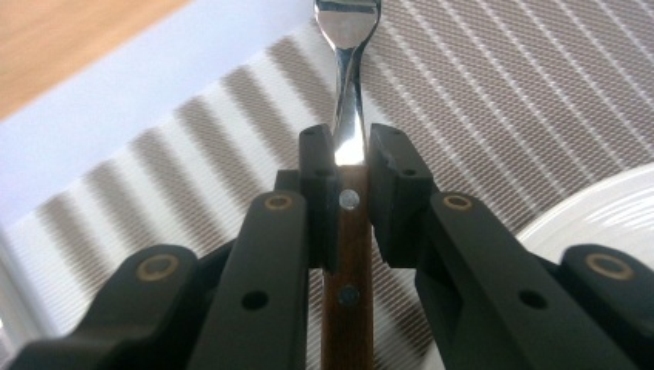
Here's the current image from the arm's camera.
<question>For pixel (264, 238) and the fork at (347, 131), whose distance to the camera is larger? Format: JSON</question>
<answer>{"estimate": "fork at (347, 131)"}</answer>
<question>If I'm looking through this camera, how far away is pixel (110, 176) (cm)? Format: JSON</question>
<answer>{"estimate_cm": 13.2}</answer>
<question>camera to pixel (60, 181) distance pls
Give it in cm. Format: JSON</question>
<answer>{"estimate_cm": 13.2}</answer>
